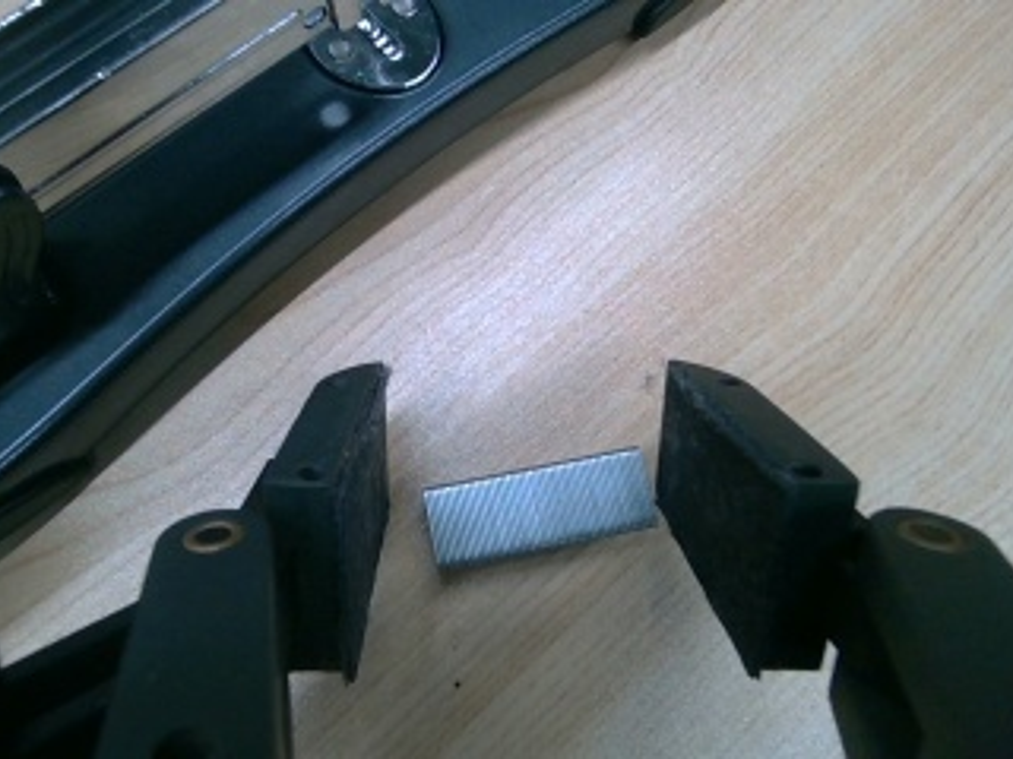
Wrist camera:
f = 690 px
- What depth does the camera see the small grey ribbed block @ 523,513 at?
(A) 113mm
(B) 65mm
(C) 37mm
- A
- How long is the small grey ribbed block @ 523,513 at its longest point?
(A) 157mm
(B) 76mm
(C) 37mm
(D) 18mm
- C
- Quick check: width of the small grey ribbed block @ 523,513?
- 13mm
